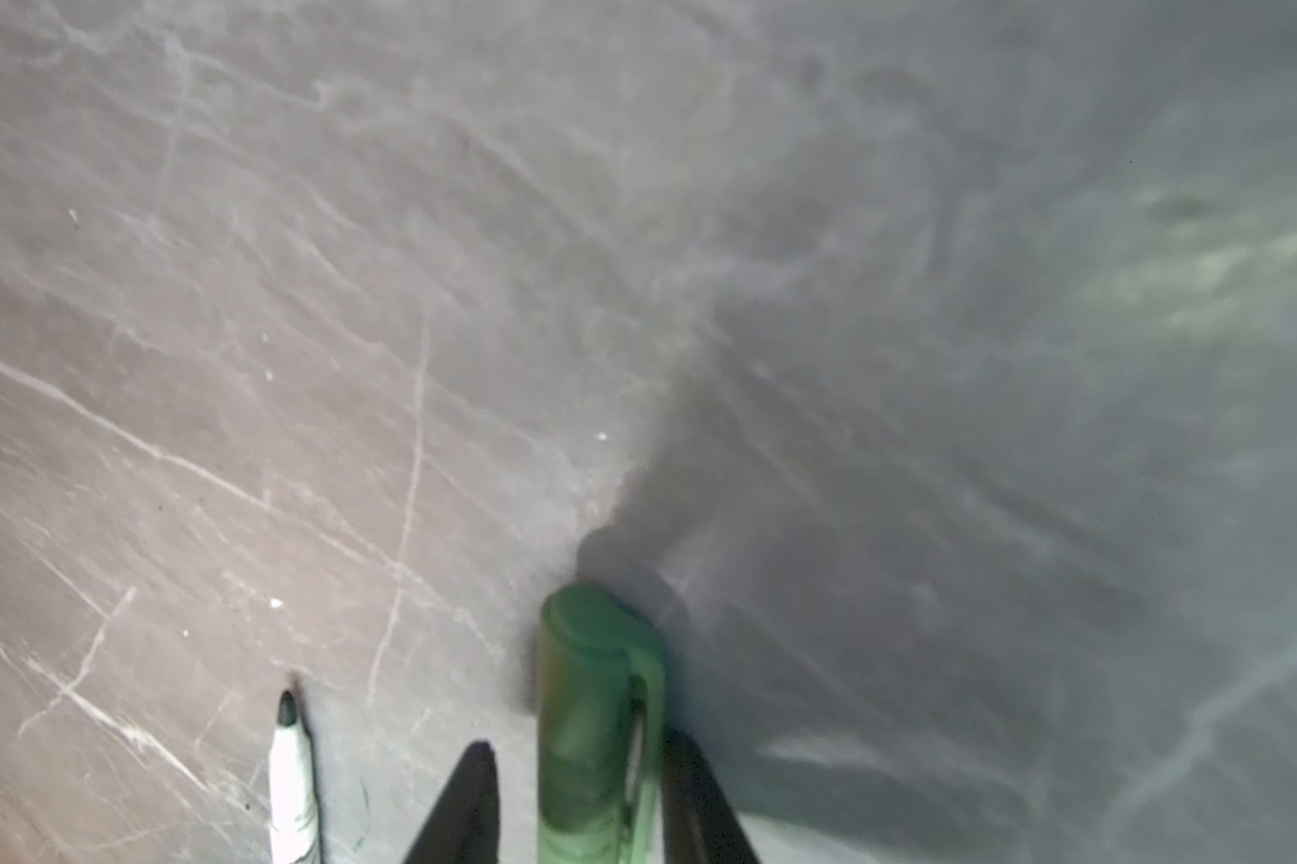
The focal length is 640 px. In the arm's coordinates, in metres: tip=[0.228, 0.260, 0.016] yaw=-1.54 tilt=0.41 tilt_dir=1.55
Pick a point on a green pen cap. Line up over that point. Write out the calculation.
Green pen cap: at (586, 746)
Where the gripper would land: (583, 777)
Error right in the picture ≈ 0.001 m
Error up in the picture ≈ 0.009 m
Picture right, in the arm's axes = (cos(yaw), sin(yaw)) = (cos(-1.54), sin(-1.54)) = (0.031, -1.000)
Picture up, in the arm's axes = (-sin(yaw), cos(yaw)) = (1.000, 0.031)
Move = error right × picture right + error up × picture up = 0.001 × (0.031, -1.000) + 0.009 × (1.000, 0.031) = (0.009, -0.001) m
Goal = tip + move = (0.228, 0.260) + (0.009, -0.001) = (0.237, 0.259) m
Distance to move = √(0.009² + (-0.001)²) = 0.009 m
Lined up before the move (within 0.02 m)? 0.009 < 0.02, so yes
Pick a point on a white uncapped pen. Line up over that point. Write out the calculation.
White uncapped pen: at (298, 843)
Where the gripper would land: (583, 777)
Error right in the picture ≈ -0.069 m
Error up in the picture ≈ -0.057 m
Picture right, in the arm's axes = (cos(yaw), sin(yaw)) = (cos(-1.54), sin(-1.54)) = (0.031, -1.000)
Picture up, in the arm's axes = (-sin(yaw), cos(yaw)) = (1.000, 0.031)
Move = error right × picture right + error up × picture up = -0.069 × (0.031, -1.000) + (-0.057) × (1.000, 0.031) = (-0.059, 0.067) m
Goal = tip + move = (0.228, 0.260) + (-0.059, 0.067) = (0.169, 0.327) m
Distance to move = √((-0.059)² + 0.067²) = 0.089 m
Lined up before the move (within 0.02 m)? 0.089 ≥ 0.02, so no
